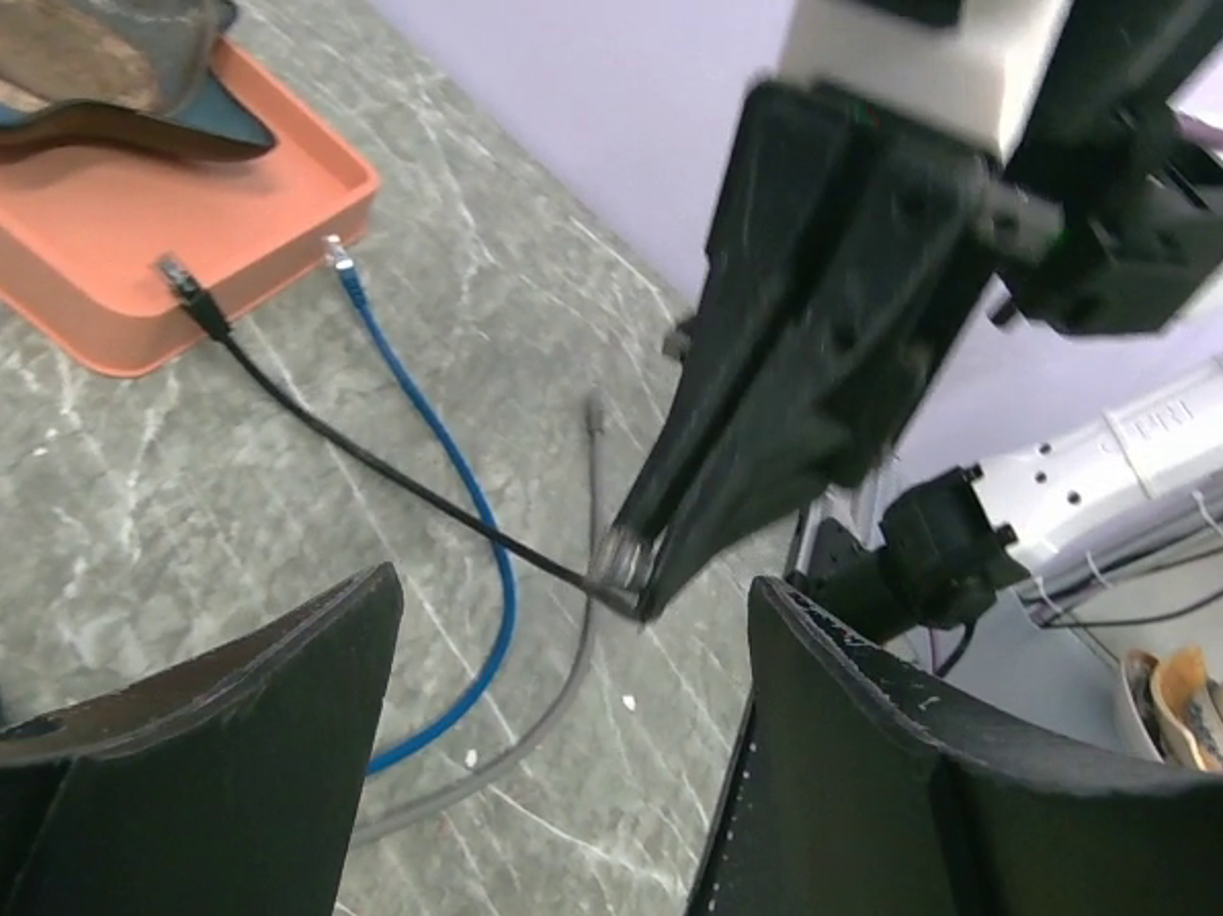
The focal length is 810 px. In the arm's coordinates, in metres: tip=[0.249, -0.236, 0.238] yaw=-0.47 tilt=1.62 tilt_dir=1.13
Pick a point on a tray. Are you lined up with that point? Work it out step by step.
Tray: pixel (134, 269)
Spot straight below the gripper: (247, 893)
Error right in the image ≈ -0.141 m
Error up in the image ≈ 0.257 m
Image right, in the arm's axes = (cos(yaw), sin(yaw)) = (cos(-0.47), sin(-0.47)) = (0.892, -0.453)
Image up, in the arm's axes = (-sin(yaw), cos(yaw)) = (0.453, 0.892)
Move = error right * image right + error up * image up = -0.141 * (0.892, -0.453) + 0.257 * (0.453, 0.892) = (-0.009, 0.293) m
Goal = tip + move = (0.249, -0.236) + (-0.009, 0.293) = (0.240, 0.057) m
Length of the move = sqrt((-0.009)^2 + 0.293^2) = 0.293 m
Lined up (within 0.02 m)? 0.293 >= 0.02, so no
